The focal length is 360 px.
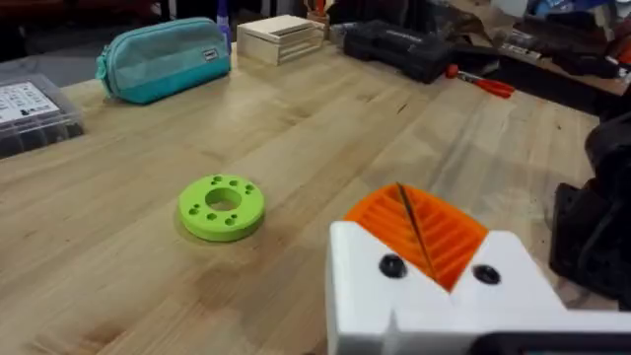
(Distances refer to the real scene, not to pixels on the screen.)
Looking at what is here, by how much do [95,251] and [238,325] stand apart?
0.503ft

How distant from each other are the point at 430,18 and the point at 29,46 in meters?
1.569

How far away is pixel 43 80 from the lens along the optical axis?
0.498 metres

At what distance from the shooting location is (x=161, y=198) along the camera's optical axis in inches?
15.69

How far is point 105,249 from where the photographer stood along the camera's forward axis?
0.335 m

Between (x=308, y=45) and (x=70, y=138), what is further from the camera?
(x=308, y=45)

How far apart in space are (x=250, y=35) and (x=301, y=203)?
1.571 feet

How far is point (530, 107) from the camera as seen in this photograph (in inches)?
31.03

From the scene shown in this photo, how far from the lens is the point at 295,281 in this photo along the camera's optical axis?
13.35 inches

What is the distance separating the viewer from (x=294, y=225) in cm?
39.8

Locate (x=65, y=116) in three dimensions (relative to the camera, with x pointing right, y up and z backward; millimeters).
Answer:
(-306, 80, -444)

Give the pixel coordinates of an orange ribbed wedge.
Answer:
(424, 232)

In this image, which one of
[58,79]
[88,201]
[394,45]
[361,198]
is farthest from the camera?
[58,79]

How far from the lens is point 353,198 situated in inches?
17.74

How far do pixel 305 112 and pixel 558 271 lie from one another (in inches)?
16.43

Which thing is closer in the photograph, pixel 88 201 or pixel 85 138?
pixel 88 201

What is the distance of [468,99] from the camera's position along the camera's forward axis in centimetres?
77.5

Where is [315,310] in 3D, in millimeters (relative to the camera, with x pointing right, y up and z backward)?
(3, -114, -319)
